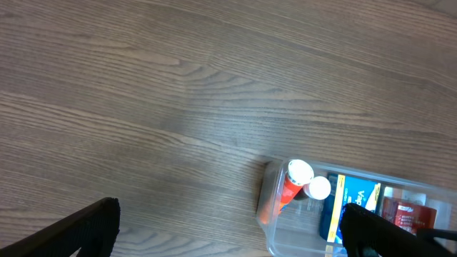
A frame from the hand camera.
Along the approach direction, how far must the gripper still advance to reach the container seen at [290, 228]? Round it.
Close to 21 cm.
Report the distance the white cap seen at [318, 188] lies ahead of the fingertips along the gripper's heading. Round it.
16 cm from the fingertips.
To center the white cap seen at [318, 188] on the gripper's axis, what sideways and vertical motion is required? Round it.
You'd move 11 cm right and 13 cm down.
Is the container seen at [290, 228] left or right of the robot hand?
Right, judging by the image.
